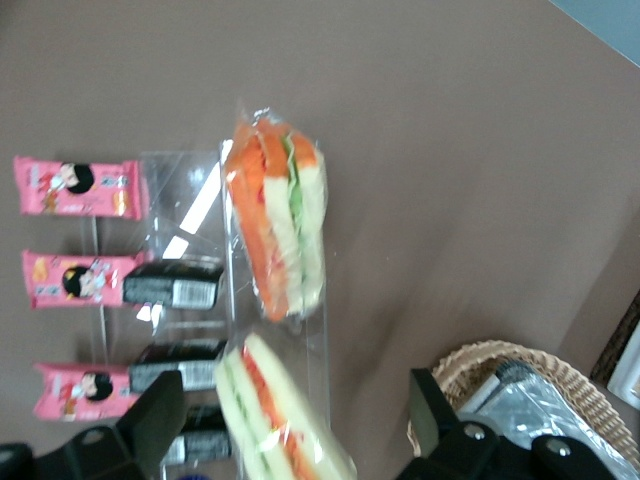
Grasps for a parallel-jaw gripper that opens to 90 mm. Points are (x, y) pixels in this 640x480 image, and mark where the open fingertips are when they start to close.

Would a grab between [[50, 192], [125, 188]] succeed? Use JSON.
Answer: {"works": false, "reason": "too_narrow"}

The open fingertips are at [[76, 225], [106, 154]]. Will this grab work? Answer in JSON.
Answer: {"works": true}

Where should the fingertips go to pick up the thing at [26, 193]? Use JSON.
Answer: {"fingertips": [[89, 156], [90, 223]]}

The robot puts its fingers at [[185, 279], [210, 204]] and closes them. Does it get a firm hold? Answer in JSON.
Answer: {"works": false, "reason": "finger_hits_object"}

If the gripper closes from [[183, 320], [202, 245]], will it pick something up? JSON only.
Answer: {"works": true}

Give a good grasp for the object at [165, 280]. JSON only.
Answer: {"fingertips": [[178, 310], [183, 252]]}

